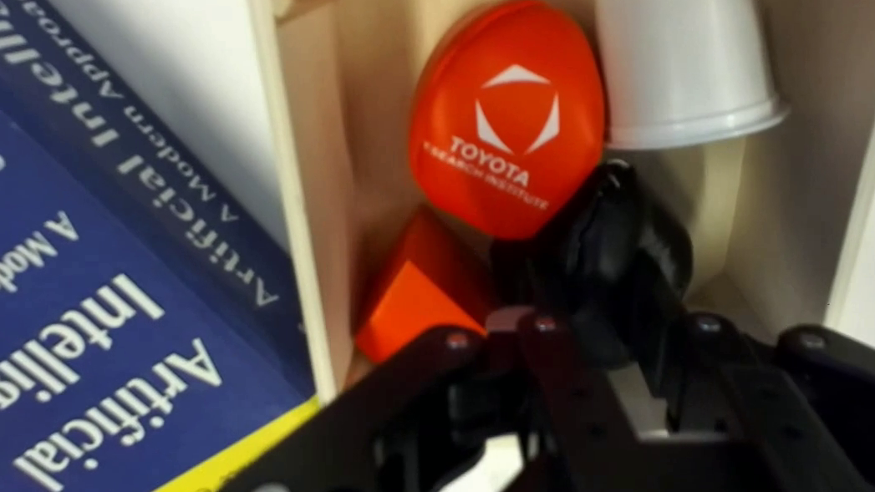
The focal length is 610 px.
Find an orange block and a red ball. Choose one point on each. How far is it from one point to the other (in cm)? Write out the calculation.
Orange block: pixel (422, 304), depth ≈ 16.3 cm
Red ball: pixel (510, 119), depth ≈ 15.6 cm
Offset across the image ≈ 5.3 cm
Depth offset = 16.3 - 15.6 = 0.7 cm
Distance = √(offset across the image² + depth offset²) = √(5.3² + 0.7²) = 5.3 cm
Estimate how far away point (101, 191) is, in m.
0.15
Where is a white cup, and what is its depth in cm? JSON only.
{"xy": [682, 37], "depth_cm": 14.8}
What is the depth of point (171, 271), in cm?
16.2
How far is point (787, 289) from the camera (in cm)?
18.4
